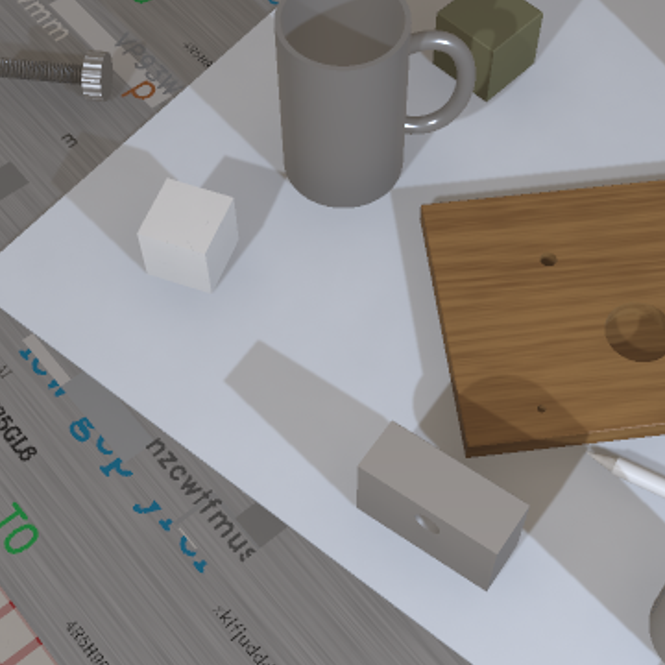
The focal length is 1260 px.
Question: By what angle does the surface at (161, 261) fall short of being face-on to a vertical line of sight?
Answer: Approximately 90°.

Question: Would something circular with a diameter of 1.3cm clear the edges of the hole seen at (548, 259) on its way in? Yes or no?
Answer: No.

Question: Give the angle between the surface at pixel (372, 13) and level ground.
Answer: Approximately 90°.

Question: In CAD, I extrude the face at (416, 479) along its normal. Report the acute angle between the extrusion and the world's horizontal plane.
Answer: Approximately 90°.

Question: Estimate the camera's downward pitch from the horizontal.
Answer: Approximately 59°.

